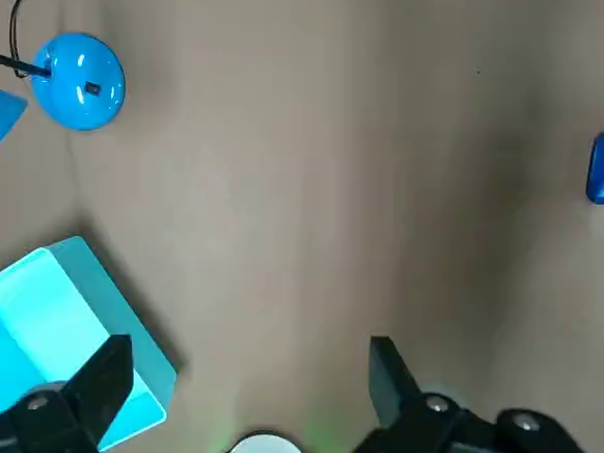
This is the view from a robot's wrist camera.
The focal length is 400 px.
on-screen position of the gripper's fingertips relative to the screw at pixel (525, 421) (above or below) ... above
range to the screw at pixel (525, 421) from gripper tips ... 9.3 cm
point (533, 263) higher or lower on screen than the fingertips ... higher
